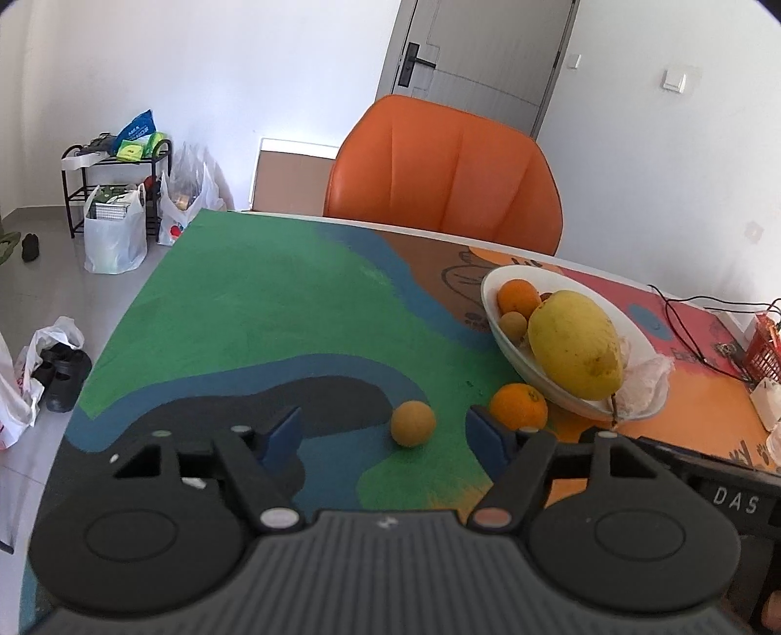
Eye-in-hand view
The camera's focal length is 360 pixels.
Compared with the orange chair seen at x=444, y=166, the small tan fruit seen at x=413, y=423 is, in distance from the camera, closer.
the on-screen vertical direction for getting the orange chair seen at x=444, y=166 to the small tan fruit seen at x=413, y=423 is down
